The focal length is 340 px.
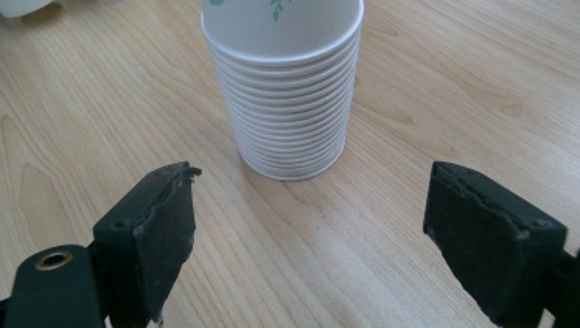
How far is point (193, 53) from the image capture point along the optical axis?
0.921 ft

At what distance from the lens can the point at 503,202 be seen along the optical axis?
7.4 cm

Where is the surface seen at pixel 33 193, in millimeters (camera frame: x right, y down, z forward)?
(-169, 19, 217)

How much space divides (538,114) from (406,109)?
0.284 ft

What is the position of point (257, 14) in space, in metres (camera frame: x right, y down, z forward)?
(-0.012, -0.053, 0.119)

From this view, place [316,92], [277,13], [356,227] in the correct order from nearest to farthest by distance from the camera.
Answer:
[277,13], [316,92], [356,227]

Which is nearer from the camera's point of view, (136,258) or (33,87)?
(136,258)

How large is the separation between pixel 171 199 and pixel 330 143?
4.96 inches

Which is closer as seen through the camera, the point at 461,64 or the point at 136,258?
the point at 136,258

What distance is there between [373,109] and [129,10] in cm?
25.3

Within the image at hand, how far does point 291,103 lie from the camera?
0.152 meters

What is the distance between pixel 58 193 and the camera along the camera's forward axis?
0.707 ft

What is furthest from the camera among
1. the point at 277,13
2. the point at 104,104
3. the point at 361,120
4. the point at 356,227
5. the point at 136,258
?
the point at 104,104

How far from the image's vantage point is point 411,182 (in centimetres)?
20.7

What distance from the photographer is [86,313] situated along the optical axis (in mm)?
52

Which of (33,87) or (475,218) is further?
(33,87)

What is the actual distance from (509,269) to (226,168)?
174mm

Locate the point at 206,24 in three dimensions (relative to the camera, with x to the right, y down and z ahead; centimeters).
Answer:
(-3.5, -5.8, 14.0)

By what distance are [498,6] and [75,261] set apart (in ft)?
1.158

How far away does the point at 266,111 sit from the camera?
0.158 m

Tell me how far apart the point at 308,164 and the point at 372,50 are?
12.9cm

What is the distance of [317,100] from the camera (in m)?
0.156

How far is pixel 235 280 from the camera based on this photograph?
0.181 meters
